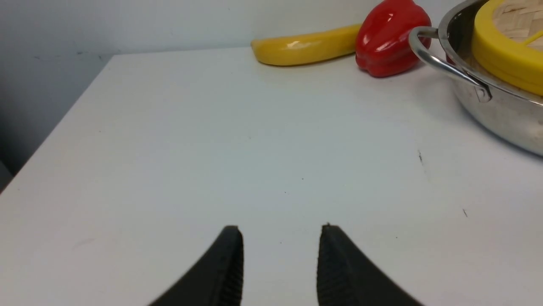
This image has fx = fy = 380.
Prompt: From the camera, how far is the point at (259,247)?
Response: approximately 277 mm

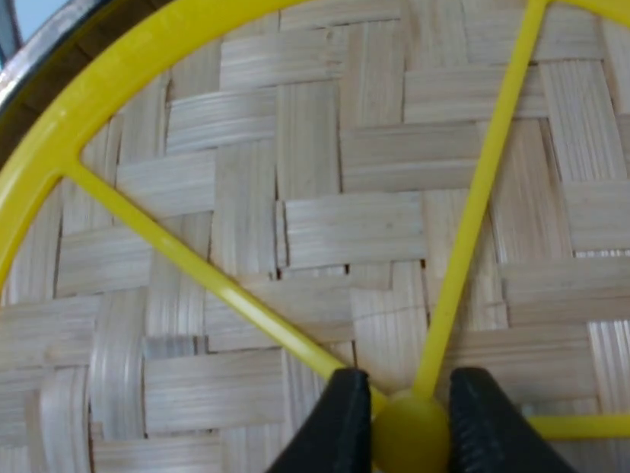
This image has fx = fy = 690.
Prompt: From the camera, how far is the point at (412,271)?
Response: approximately 131 mm

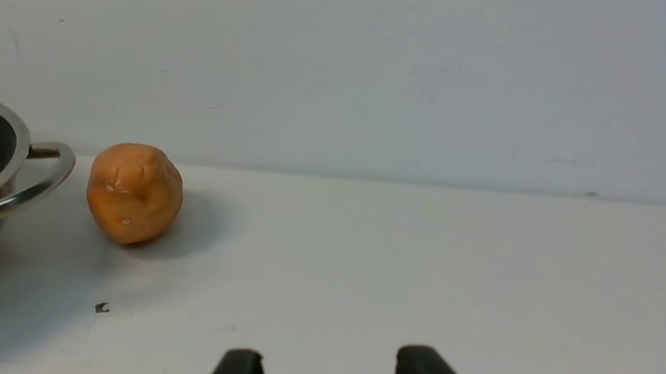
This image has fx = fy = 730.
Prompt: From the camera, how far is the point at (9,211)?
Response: approximately 392 mm

